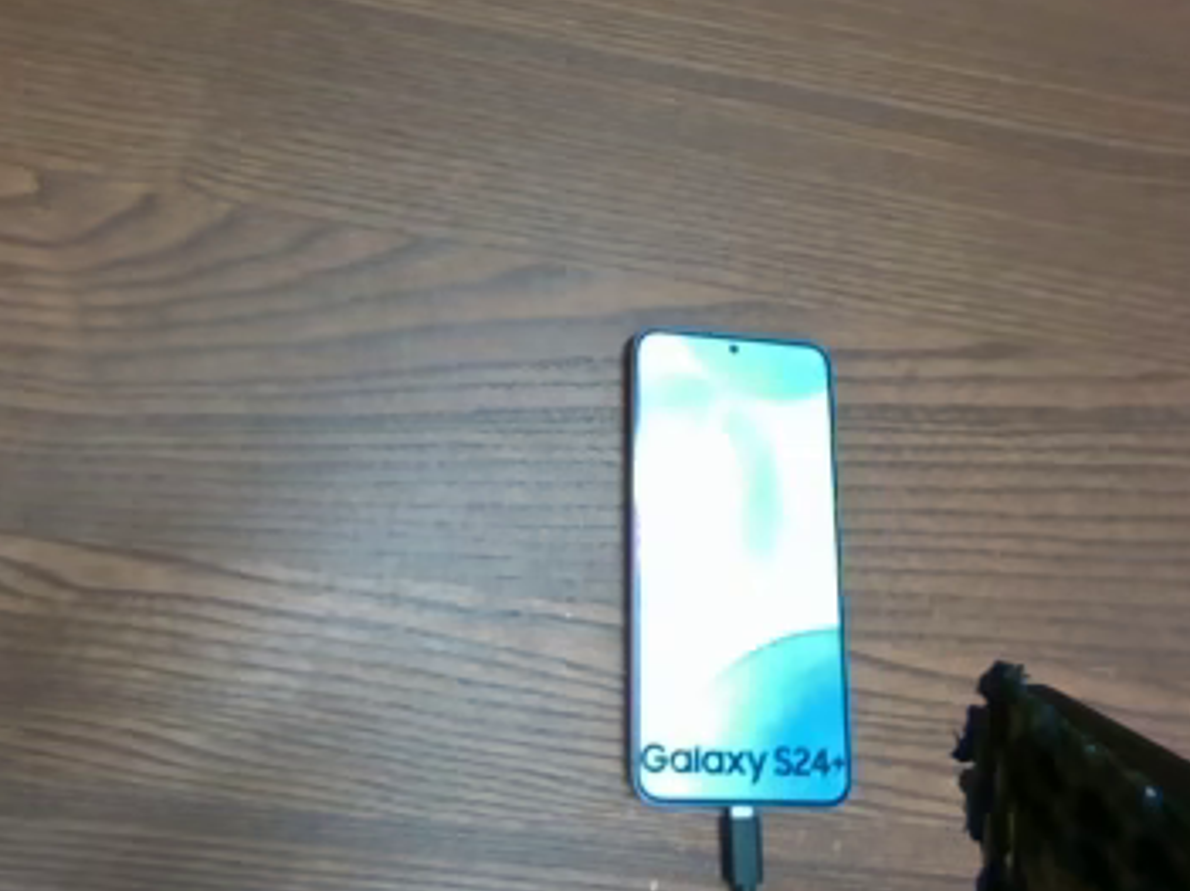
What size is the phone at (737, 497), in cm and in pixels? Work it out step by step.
Actual size ≈ 15.5 cm
Opposite edges: (735, 335), (741, 799)
Size in pixels = sqrt((741 - 735)^2 + (799 - 335)^2) = 464 px
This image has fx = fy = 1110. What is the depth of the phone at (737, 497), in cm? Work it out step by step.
Depth = focal length * actual size / size in pixels = 1110 * 15.5 / 464 = 37.1 cm
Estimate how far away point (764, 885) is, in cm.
35.5
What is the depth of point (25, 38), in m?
0.389
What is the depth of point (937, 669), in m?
0.385
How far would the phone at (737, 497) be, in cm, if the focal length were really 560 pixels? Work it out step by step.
Depth = focal length * actual size / size in pixels = 560 * 15.5 / 464 = 18.7 cm
